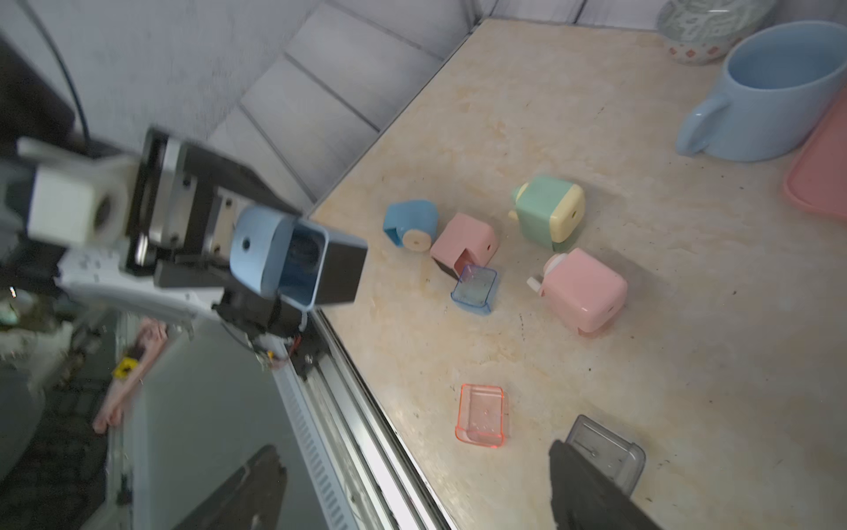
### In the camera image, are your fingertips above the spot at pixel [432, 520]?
Yes.

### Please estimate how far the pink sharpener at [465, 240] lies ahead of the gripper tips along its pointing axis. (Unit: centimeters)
33.1cm.

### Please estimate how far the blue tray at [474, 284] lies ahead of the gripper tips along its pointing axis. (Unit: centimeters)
32.9cm.

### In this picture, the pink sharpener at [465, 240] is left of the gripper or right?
Right.

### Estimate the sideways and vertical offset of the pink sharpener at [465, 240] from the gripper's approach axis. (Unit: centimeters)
Right by 6.3cm, down by 4.9cm.

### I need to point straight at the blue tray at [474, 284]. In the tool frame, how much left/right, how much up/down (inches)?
Right by 3.2in, down by 4.4in.

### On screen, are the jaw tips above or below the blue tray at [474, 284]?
Below.

